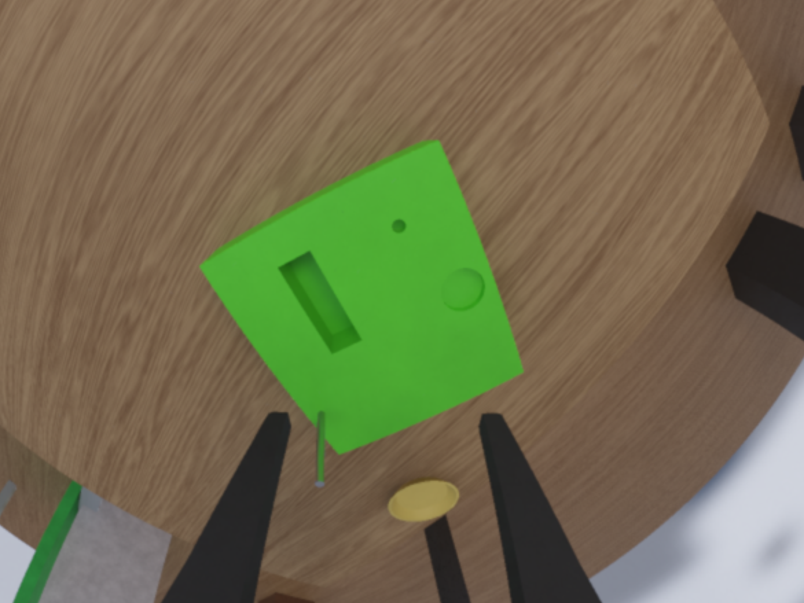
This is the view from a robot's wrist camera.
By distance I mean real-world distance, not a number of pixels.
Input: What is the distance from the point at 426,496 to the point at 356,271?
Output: 24.7 cm
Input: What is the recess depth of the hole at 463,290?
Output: 0.4 cm
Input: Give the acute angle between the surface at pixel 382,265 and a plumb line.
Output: 90 degrees
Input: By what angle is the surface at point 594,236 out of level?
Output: 0 degrees
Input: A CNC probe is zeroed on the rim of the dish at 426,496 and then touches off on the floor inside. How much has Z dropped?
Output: 0.9 cm
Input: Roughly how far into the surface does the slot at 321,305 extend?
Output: 2.3 cm
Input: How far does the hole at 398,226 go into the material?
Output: 0.6 cm
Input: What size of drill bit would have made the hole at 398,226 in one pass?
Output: 0.7 cm
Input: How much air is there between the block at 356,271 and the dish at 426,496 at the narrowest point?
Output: 9.0 cm
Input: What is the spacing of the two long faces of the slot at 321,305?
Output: 1.9 cm
